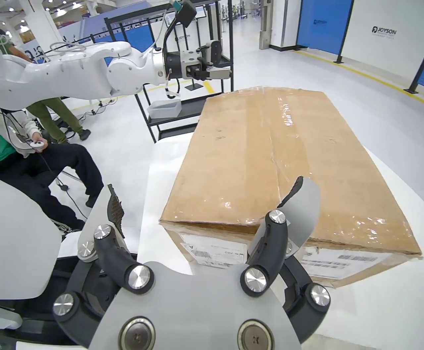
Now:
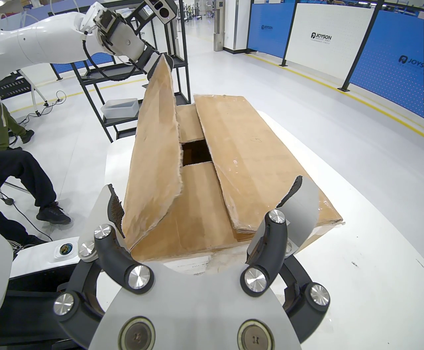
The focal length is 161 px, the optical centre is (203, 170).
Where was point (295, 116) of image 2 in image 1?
[351, 120]
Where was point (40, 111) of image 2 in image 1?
[95, 110]
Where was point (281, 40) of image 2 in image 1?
[336, 35]
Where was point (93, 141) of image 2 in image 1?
[139, 138]
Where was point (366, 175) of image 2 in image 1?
out of view
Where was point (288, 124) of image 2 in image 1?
hidden
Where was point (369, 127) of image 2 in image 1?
out of view
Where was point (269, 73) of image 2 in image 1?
[321, 70]
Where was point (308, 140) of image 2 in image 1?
[367, 149]
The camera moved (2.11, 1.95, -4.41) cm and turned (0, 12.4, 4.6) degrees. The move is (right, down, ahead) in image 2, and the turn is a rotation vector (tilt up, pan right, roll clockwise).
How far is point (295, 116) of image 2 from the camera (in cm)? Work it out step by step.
In image 1: (351, 120)
Lens distortion: too large to triangulate
Depth ~ 185.4 cm
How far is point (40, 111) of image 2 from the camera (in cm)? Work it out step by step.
In image 1: (95, 110)
Lens distortion: too large to triangulate
Depth ~ 228.5 cm
